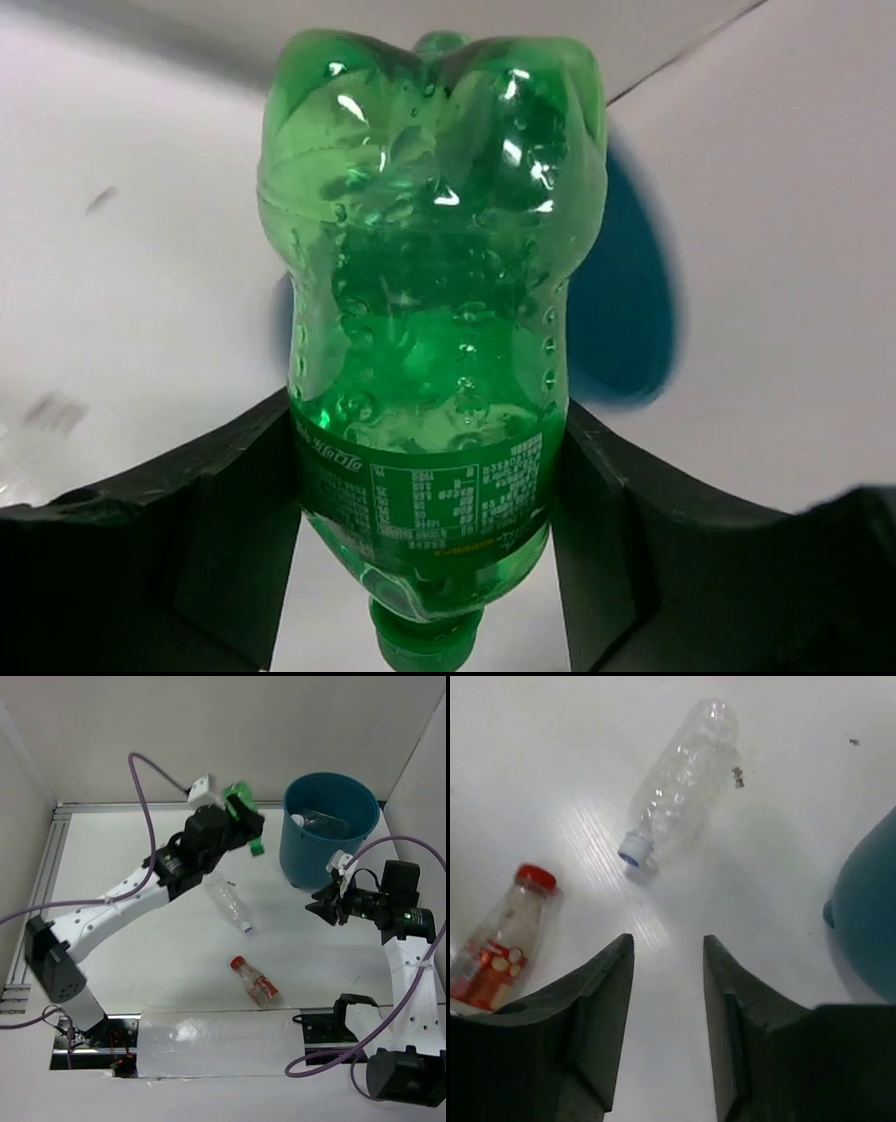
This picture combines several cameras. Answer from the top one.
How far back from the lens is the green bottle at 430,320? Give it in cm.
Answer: About 10.4 cm
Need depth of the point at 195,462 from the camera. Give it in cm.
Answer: About 9.2 cm
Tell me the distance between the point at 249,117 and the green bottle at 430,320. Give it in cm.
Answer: About 53.7 cm
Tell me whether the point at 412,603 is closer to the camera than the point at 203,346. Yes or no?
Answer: Yes
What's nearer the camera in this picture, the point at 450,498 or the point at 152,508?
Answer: The point at 152,508
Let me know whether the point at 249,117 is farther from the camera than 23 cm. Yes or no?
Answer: Yes
